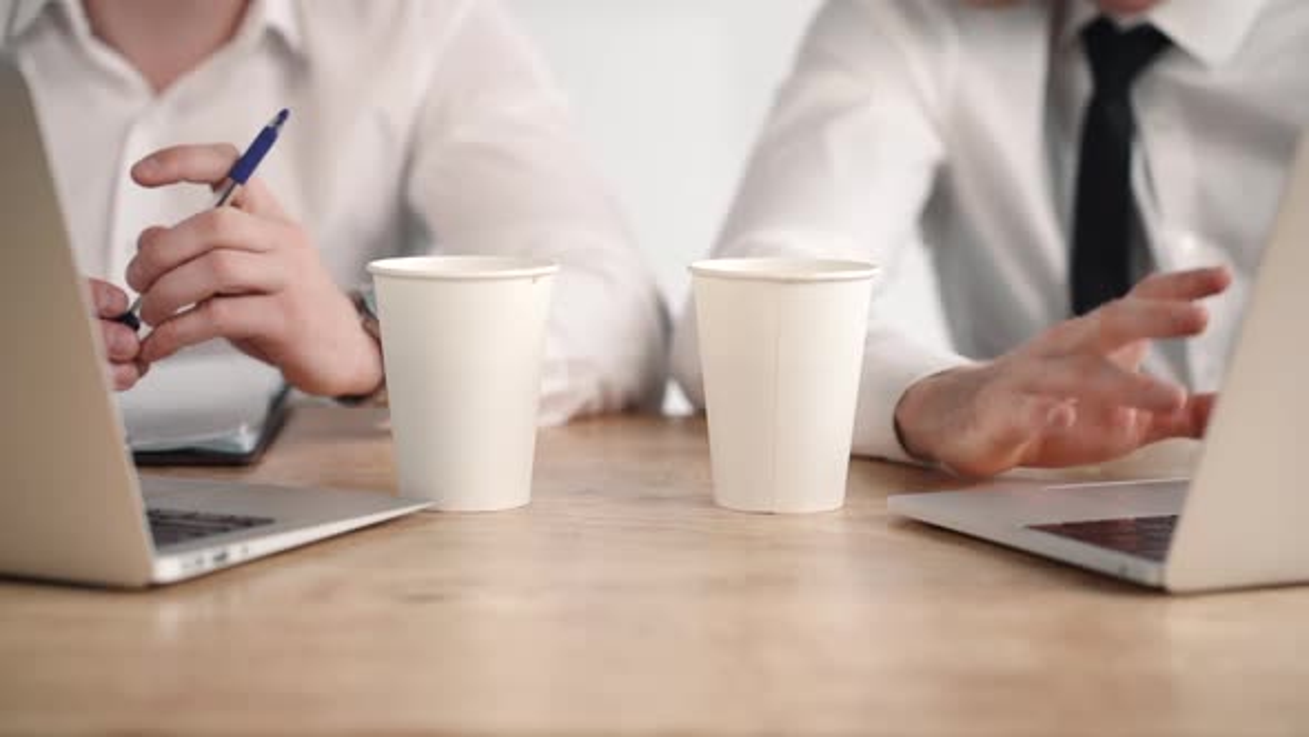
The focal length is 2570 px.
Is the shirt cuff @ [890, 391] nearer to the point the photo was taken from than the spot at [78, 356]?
No.
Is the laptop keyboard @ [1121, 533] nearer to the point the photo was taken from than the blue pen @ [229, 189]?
Yes.
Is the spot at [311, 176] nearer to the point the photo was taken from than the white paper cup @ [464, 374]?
No.
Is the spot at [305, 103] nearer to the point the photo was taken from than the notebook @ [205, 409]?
No.
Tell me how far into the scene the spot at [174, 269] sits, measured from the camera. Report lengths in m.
1.225 m.
